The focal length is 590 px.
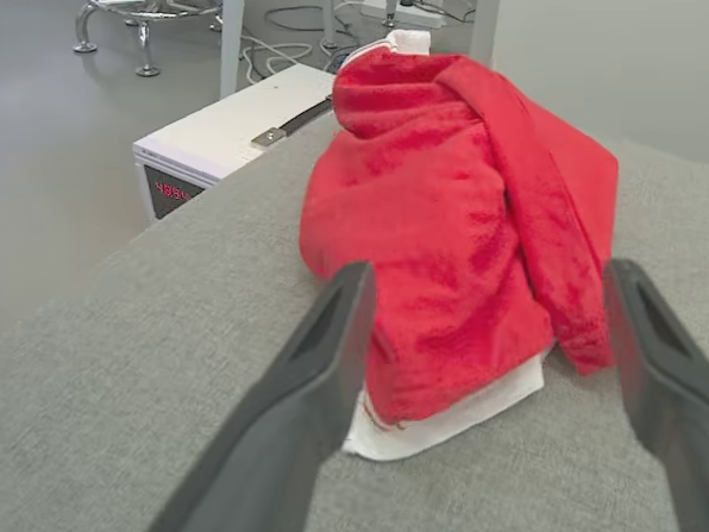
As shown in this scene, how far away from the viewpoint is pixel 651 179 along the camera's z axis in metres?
0.373

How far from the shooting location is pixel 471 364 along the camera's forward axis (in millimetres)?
205

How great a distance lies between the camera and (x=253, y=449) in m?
0.073

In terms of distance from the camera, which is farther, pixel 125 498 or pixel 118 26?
pixel 118 26

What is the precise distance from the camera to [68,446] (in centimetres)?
24.2

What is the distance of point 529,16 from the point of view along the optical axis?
655mm

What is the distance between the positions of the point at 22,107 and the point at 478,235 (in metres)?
1.246

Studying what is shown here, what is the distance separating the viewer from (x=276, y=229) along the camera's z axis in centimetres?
33.5

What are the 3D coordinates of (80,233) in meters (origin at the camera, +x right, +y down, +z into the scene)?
(-0.397, -0.050, 0.937)

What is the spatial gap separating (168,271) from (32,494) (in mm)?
119

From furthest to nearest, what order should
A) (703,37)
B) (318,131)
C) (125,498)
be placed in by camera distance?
1. (703,37)
2. (318,131)
3. (125,498)

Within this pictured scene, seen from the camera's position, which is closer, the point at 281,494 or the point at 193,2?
the point at 281,494

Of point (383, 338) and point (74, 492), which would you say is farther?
point (74, 492)

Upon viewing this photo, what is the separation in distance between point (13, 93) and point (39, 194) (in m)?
0.382

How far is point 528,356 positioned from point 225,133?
64.3cm

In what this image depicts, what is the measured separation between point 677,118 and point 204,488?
2.271 ft

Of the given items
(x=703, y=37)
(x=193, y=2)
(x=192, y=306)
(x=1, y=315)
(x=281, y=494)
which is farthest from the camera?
(x=193, y=2)

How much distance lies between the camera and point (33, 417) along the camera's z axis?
0.257 m

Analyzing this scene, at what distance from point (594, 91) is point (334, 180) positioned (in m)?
0.487

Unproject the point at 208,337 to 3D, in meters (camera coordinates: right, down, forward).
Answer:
(-0.063, 0.031, 0.276)

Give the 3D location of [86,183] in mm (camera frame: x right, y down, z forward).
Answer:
(-430, -136, 1032)

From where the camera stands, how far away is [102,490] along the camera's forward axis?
227 mm

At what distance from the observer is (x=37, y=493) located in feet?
0.755
